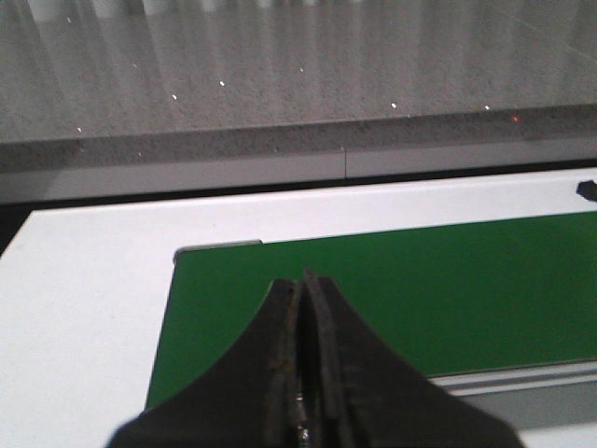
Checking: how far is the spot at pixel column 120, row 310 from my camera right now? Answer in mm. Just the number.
450

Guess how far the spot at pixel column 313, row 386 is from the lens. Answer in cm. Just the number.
10.0

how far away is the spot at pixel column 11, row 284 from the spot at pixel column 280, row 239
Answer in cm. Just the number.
29.0

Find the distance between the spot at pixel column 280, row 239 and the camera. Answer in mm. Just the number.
529

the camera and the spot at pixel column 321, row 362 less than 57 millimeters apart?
Nope.

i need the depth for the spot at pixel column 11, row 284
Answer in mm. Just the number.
490

